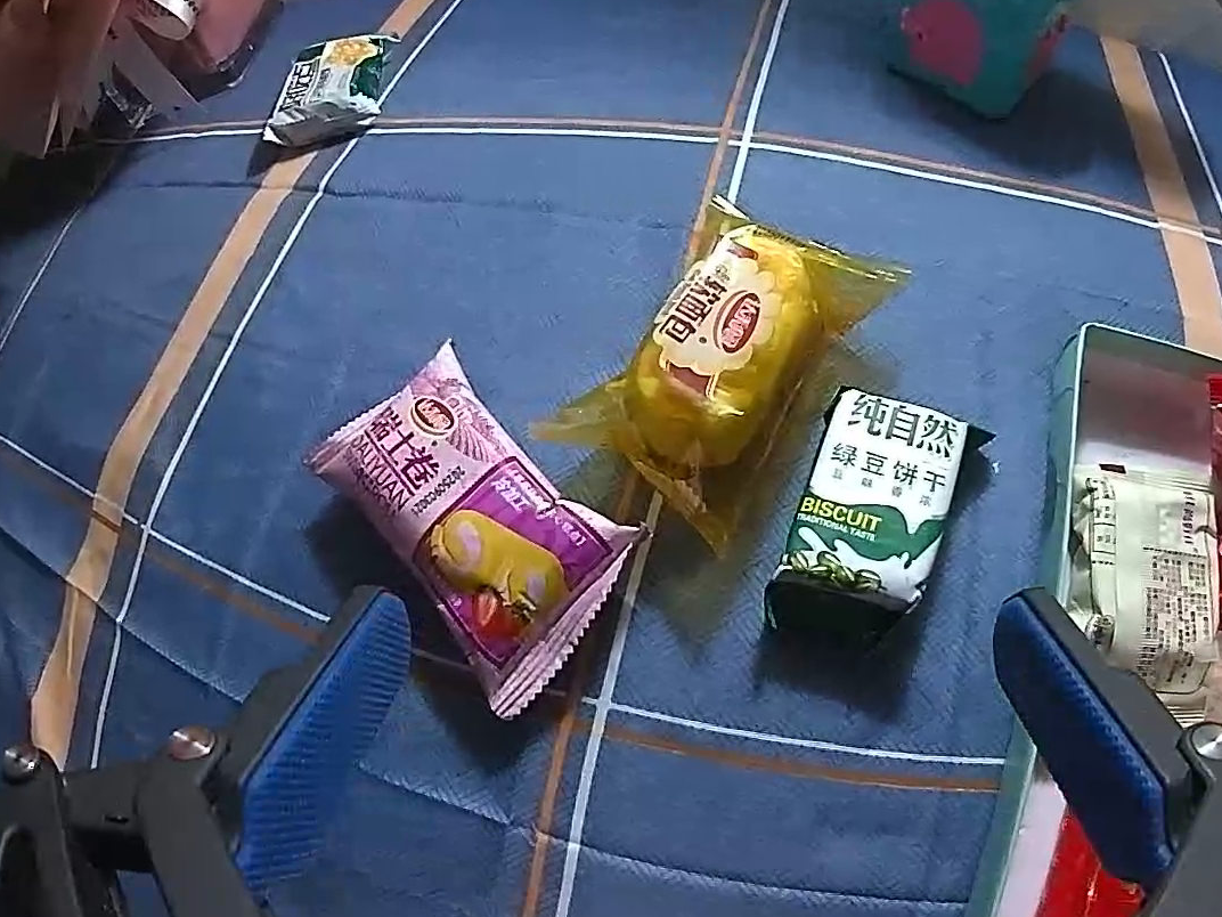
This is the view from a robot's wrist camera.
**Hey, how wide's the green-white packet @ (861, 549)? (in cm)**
Around 4.1cm

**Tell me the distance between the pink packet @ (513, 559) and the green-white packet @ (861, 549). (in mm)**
Around 93mm

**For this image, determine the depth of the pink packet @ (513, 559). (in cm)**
Around 17.9cm

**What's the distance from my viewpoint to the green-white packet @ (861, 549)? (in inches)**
Around 7.1in

